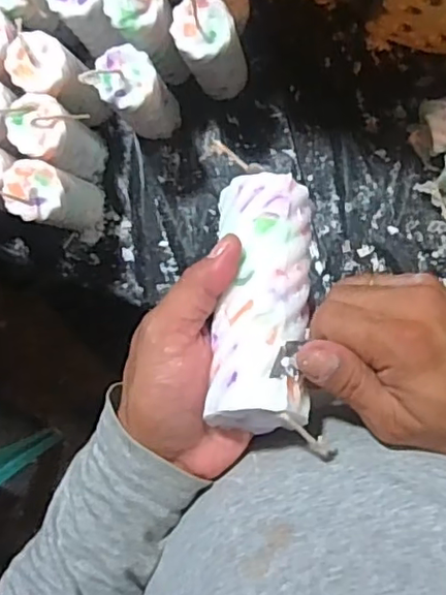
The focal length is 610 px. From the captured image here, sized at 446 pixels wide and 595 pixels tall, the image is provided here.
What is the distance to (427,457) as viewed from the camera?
11.94 inches

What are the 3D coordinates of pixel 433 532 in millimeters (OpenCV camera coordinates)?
(94, 105, 264)

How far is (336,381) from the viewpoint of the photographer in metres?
0.295

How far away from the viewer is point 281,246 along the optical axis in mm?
326

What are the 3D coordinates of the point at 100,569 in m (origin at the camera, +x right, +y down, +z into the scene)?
(-0.063, 0.143, 0.323)

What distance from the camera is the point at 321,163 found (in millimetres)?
637

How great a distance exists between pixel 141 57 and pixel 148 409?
13.46 inches

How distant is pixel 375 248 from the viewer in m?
0.628

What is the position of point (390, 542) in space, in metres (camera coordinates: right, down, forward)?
(0.075, 0.108, 0.263)

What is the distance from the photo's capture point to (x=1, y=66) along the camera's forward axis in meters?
0.544

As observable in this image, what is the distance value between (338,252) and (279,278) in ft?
1.083

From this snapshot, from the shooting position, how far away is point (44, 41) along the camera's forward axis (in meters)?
0.539

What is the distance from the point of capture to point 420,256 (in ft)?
2.047

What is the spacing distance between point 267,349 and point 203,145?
15.81 inches

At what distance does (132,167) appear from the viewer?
66.1 centimetres
